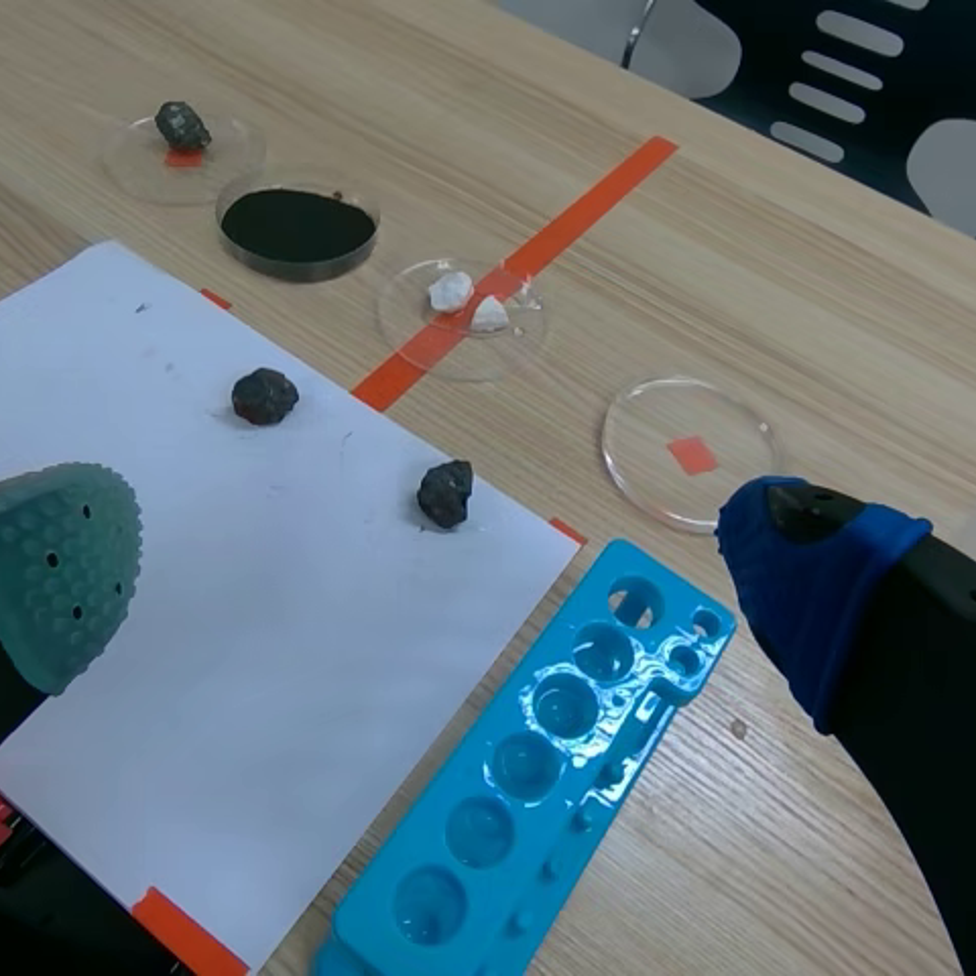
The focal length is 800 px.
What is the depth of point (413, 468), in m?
0.368
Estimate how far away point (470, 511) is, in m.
0.359
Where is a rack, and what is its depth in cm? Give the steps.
Location: (545, 761)
Endpoints: (459, 745), (596, 847)
Size in pixels = √((596 − 459)² + (847 − 745)²) = 171 px
Real size ≈ 4.9 cm
Depth = focal length × real size ÷ size in pixels = 800 × 4.9 ÷ 171 = 22.9 cm
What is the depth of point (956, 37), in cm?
92.9
